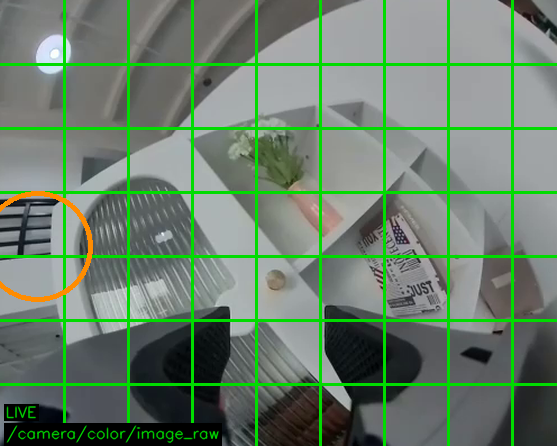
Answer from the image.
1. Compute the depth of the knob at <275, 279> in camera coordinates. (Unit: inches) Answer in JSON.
{"estimate_in": 6.2}
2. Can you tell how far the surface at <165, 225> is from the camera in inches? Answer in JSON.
{"estimate_in": 7.6}
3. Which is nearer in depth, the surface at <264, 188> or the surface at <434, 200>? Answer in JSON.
{"estimate": "surface at <434, 200>"}
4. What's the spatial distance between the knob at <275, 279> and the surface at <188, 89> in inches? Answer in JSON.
{"estimate_in": 191.9}
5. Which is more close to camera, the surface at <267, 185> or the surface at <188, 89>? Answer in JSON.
{"estimate": "surface at <267, 185>"}
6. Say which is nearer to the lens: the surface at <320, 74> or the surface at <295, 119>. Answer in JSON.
{"estimate": "surface at <295, 119>"}
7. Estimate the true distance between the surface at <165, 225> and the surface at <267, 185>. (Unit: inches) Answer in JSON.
{"estimate_in": 15.8}
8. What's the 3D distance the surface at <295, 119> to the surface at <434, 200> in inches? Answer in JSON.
{"estimate_in": 16.6}
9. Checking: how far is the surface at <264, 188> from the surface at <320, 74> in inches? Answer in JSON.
{"estimate_in": 30.0}
